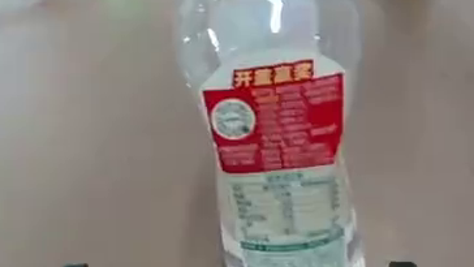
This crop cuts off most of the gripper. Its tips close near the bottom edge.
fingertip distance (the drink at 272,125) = 4 centimetres
